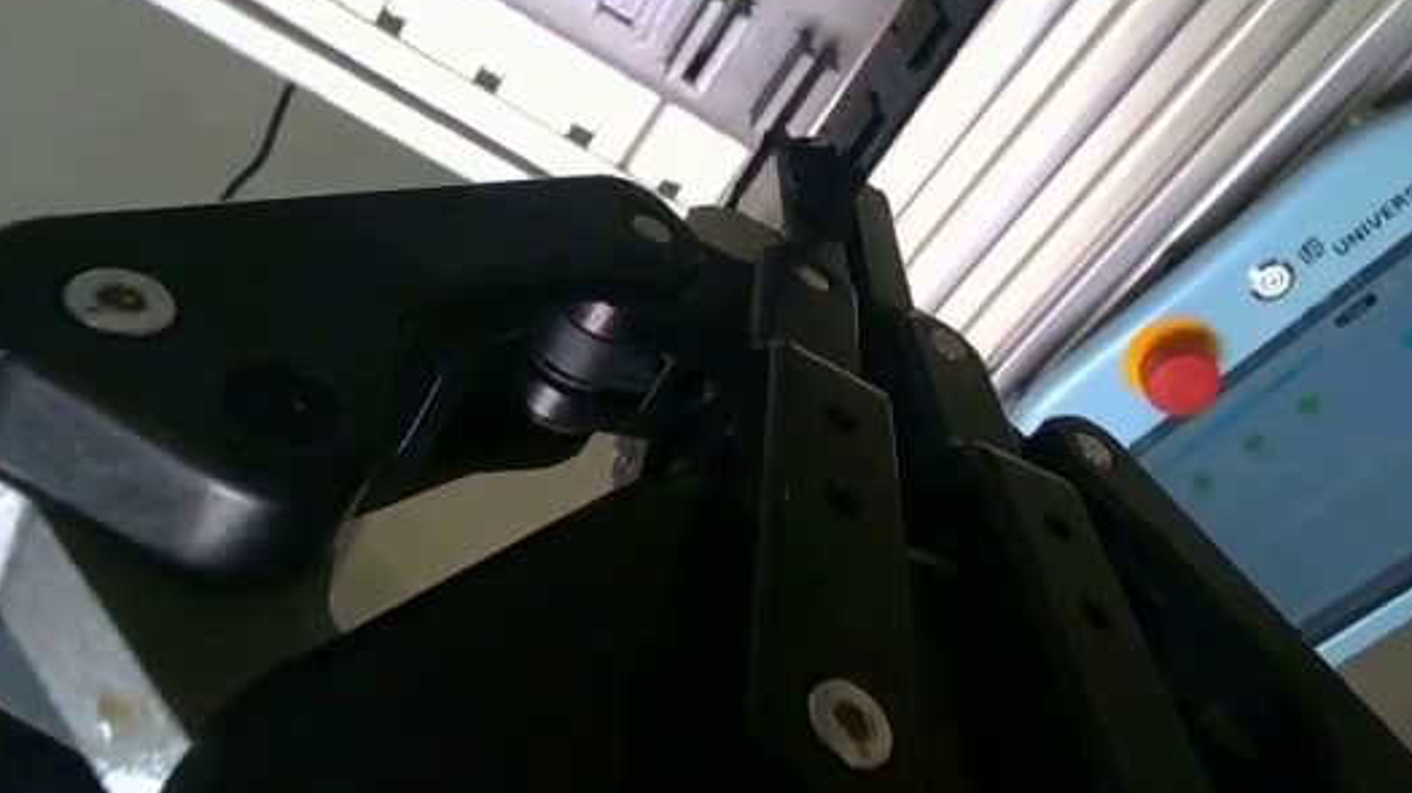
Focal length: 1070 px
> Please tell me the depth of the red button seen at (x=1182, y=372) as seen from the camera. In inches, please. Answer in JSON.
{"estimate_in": 15.7}
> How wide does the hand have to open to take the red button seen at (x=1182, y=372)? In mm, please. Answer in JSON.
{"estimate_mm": 29}
